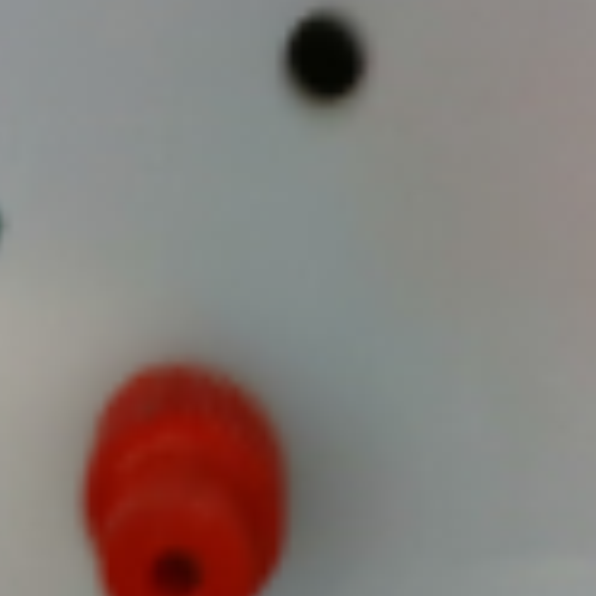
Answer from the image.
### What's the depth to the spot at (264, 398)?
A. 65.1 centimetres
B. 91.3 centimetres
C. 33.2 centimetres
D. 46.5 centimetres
C.

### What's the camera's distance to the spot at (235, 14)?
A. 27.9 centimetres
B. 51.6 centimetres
A.

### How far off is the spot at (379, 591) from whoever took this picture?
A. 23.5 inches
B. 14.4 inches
B.

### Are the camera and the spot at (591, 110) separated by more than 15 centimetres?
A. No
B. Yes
B.

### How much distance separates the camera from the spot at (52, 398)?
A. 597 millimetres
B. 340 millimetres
B.

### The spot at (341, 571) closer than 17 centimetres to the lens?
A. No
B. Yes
A.

